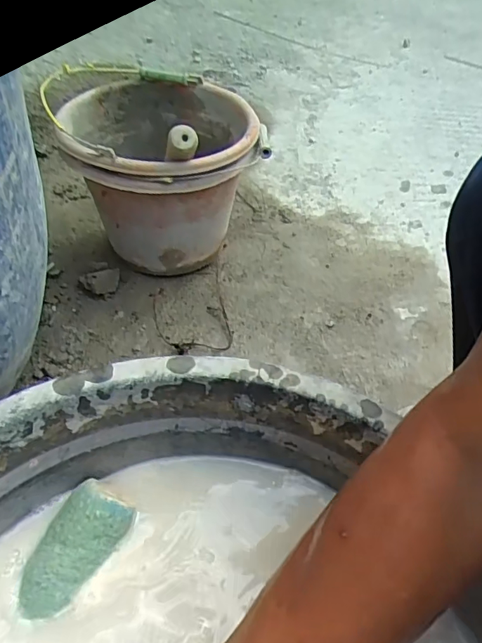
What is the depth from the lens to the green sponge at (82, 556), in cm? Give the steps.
Edges: (112, 495), (23, 616)
Physical size across the view ≈ 12.5 cm
Apparent size = √((112 − 23)² + (616 − 495)²) = 150 px
Focal length ≈ 500 px
Distance from the camera = focal length × physical size / apparent size = 500 × 12.5 / 150 = 41.7 cm
